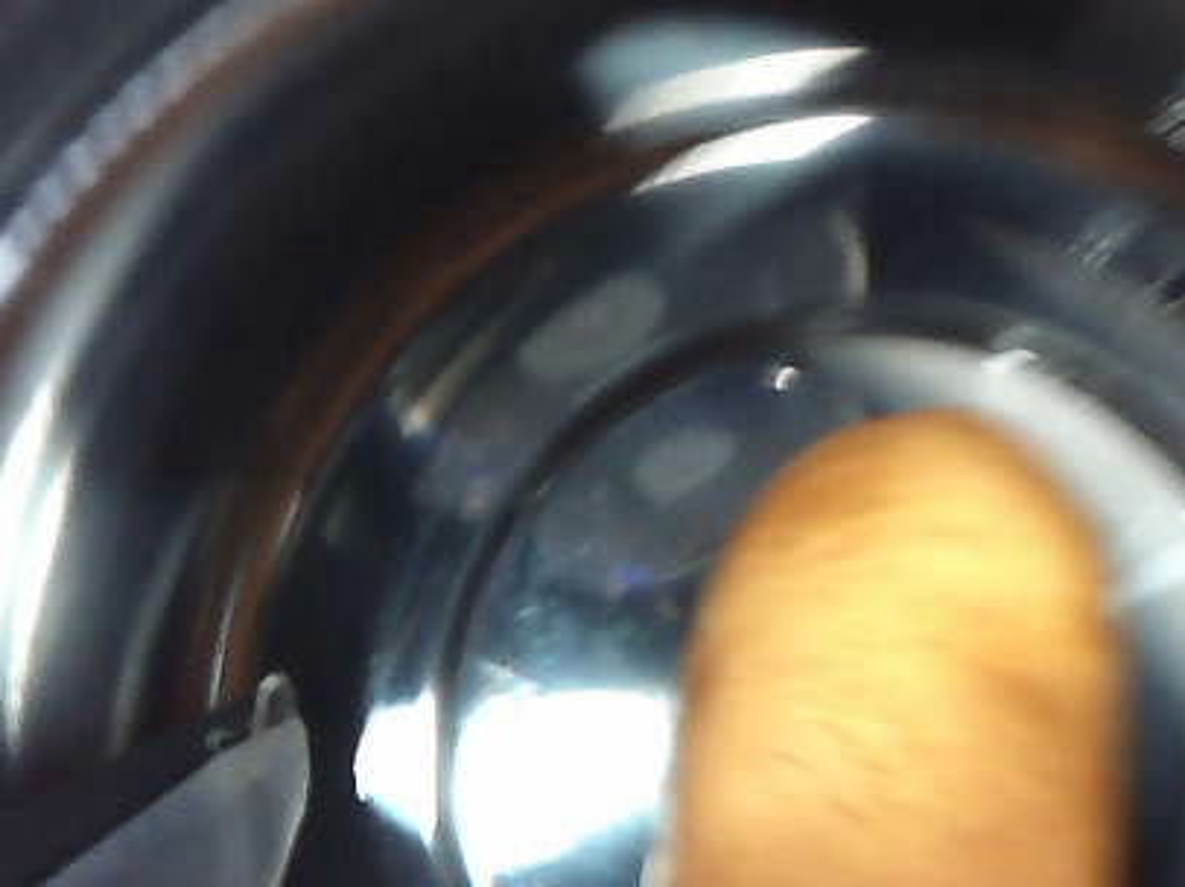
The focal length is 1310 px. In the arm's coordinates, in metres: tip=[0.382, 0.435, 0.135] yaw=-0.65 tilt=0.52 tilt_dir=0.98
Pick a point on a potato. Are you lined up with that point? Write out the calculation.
Potato: pixel (894, 762)
Spot straight below the gripper: (772, 712)
Offset right in the image ≈ 0.014 m
Offset up in the image ≈ -0.005 m
Image right, in the arm's axes = (cos(yaw), sin(yaw)) = (cos(-0.65), sin(-0.65)) = (0.796, -0.605)
Image up, in the arm's axes = (-sin(yaw), cos(yaw)) = (0.605, 0.796)
Move = offset right · image right + offset up · image up = 0.014 · (0.796, -0.605) + (-0.005) · (0.605, 0.796) = (0.008, -0.012) m
Target = tip + move = (0.382, 0.435) + (0.008, -0.012) = (0.390, 0.423) m
Distance to move = √(0.008² + (-0.012)²) = 0.014 m
Lined up (within 0.02 m)? 0.014 < 0.02, so yes
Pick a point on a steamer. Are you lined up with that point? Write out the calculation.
Steamer: pixel (167, 351)
Spot straight below the gripper: (772, 712)
Offset right in the image ≈ -0.073 m
Offset up in the image ≈ 0.042 m
Image right, in the arm's axes = (cos(yaw), sin(yaw)) = (cos(-0.65), sin(-0.65)) = (0.796, -0.605)
Image up, in the arm's axes = (-sin(yaw), cos(yaw)) = (0.605, 0.796)
Move = offset right · image right + offset up · image up = -0.073 · (0.796, -0.605) + 0.042 · (0.605, 0.796) = (-0.033, 0.078) m
Target = tip + move = (0.382, 0.435) + (-0.033, 0.078) = (0.349, 0.513) m
Distance to move = √((-0.033)² + 0.078²) = 0.085 m
Lined up (within 0.02 m)? 0.085 ≥ 0.02, so no
